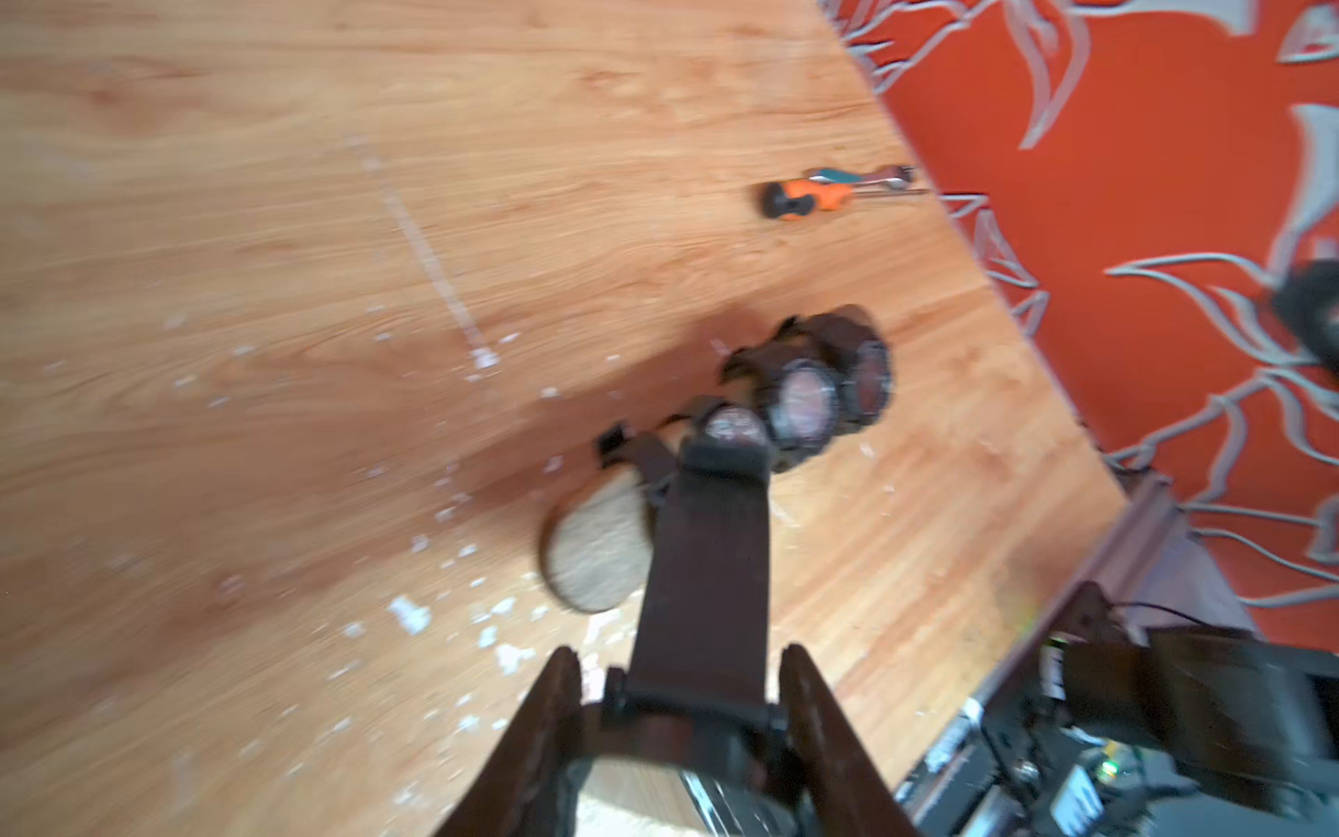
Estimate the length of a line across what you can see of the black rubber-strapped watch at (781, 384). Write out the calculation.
Actual size: about 6.3 cm
Opposite edges: (759, 346), (821, 450)
Apparent size = sqrt((821 - 759)^2 + (450 - 346)^2) = 121 px
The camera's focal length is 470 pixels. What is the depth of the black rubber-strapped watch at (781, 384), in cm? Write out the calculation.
Distance = focal length * actual size / apparent size = 470 * 6.3 / 121 = 24.5 cm
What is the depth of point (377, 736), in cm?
21.9
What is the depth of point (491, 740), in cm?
23.4
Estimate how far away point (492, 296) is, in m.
0.312
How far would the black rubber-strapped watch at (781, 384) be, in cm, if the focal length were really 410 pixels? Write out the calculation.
Distance = focal length * actual size / apparent size = 410 * 6.3 / 121 = 21.3 cm
